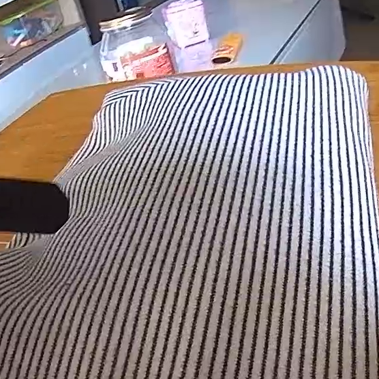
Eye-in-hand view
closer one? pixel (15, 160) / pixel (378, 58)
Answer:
Pixel (15, 160).
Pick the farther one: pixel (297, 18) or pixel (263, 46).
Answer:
Pixel (297, 18).
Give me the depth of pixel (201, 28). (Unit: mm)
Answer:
1058mm.
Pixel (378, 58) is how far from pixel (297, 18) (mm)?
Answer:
1008mm.
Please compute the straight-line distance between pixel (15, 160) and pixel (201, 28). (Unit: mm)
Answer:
718mm.
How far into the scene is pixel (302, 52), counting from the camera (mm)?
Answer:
1068mm.
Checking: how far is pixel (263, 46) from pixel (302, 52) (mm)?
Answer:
160mm.
